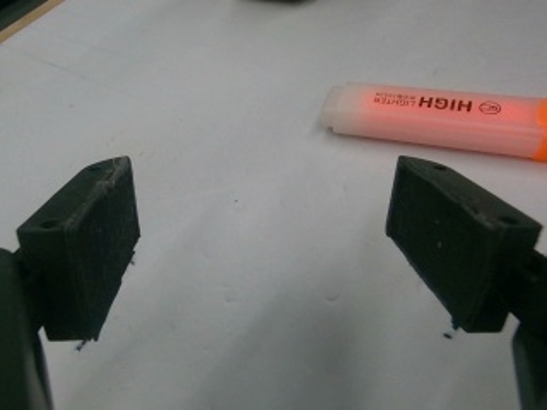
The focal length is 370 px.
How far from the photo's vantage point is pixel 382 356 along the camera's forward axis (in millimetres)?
115

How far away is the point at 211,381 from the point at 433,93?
13.9 cm

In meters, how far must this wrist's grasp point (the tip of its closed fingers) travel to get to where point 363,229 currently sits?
0.052

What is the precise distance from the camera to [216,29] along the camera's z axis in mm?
254

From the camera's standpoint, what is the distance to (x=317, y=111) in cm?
18.5

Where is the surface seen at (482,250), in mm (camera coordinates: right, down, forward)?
(42, 9, 78)

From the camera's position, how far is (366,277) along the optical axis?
0.130 m

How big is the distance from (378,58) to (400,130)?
64 millimetres

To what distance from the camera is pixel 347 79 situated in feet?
0.639

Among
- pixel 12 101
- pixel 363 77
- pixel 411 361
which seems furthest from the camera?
pixel 12 101

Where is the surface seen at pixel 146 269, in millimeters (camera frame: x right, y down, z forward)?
(-52, 26, 148)

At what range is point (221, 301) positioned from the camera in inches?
5.29

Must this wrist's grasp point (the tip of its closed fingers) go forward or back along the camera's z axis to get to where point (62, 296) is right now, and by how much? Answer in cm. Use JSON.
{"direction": "back", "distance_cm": 3.4}

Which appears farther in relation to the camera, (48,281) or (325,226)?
(325,226)

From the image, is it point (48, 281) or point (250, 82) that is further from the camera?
point (250, 82)

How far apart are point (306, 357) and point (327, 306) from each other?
0.060 ft

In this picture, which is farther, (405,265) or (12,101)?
(12,101)

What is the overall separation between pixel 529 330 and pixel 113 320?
0.420ft

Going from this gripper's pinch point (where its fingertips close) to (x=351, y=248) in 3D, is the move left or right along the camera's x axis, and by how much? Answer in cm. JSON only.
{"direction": "right", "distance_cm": 3.2}

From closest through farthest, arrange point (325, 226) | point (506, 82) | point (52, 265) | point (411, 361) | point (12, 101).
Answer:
point (52, 265)
point (411, 361)
point (325, 226)
point (506, 82)
point (12, 101)

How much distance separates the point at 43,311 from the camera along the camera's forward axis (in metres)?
0.074

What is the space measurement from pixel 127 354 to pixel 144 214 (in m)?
0.062

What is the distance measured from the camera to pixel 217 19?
0.861ft

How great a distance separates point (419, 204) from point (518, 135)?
0.071 meters

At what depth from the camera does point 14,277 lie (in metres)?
0.066

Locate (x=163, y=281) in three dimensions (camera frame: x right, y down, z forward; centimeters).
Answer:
(-4.4, 3.0, 14.4)

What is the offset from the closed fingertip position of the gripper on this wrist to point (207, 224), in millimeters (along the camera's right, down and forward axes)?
(-24, 13, 48)
